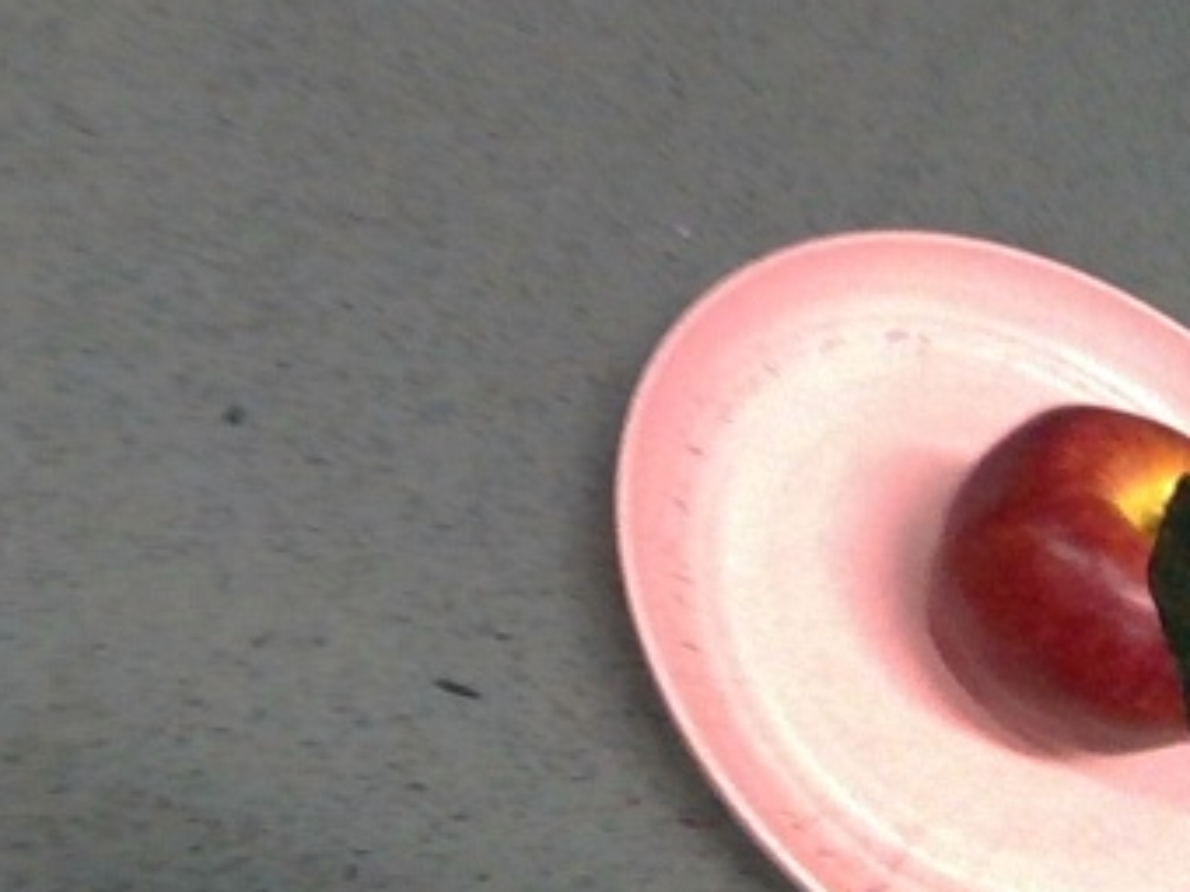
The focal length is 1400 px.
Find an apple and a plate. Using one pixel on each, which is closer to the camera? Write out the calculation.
Apple: at (1041, 603), depth ≈ 31.4 cm
Plate: at (817, 404), depth ≈ 40.8 cm
Comparison: 31.4 < 40.8
Answer: apple
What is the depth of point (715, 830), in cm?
32.7
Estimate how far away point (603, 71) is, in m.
0.501
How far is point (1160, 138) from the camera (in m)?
0.538
